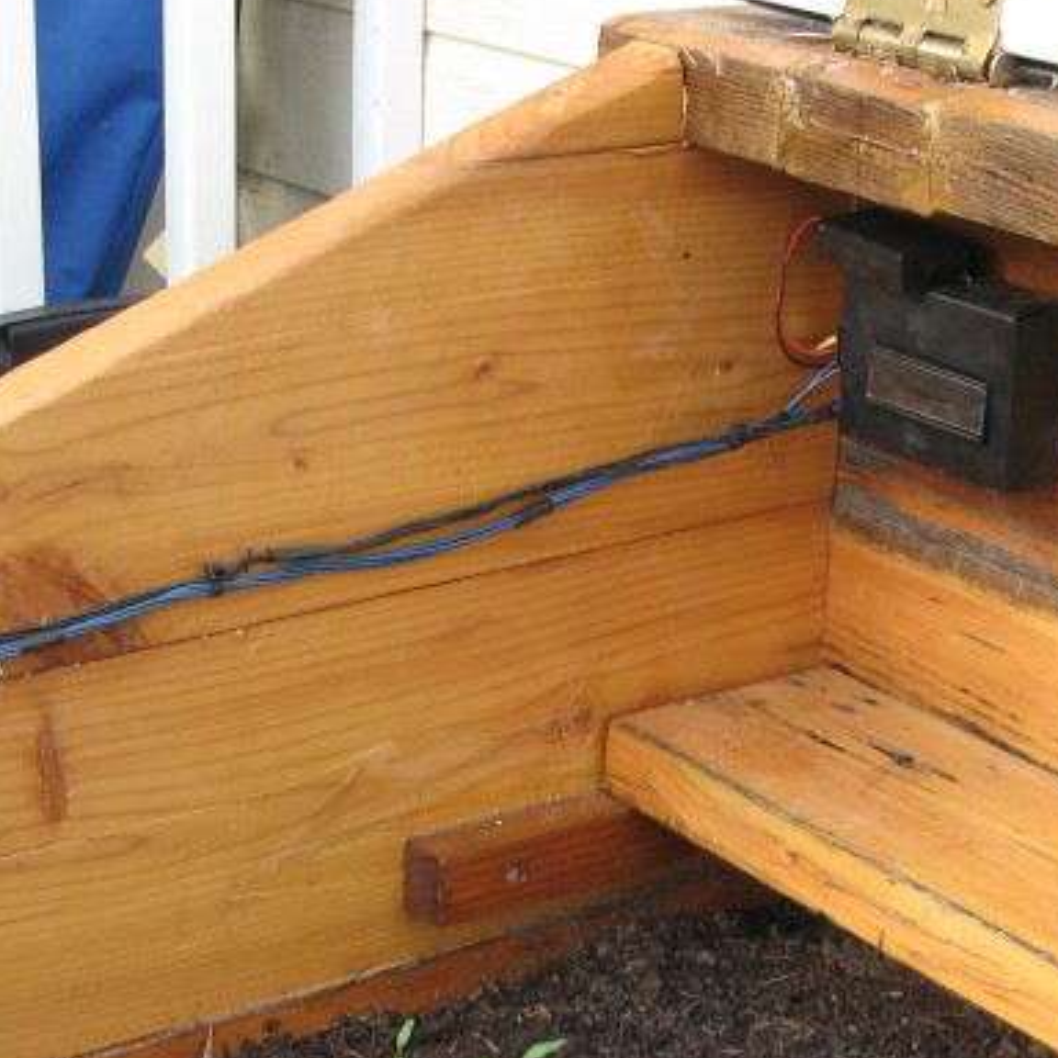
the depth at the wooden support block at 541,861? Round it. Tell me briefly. In camera coordinates, the wooden support block at 541,861 has a depth of 1.6 metres.
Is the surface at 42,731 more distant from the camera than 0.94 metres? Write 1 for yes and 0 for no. 1
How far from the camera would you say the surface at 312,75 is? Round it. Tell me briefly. Measured from the camera, the surface at 312,75 is 2.0 metres away.
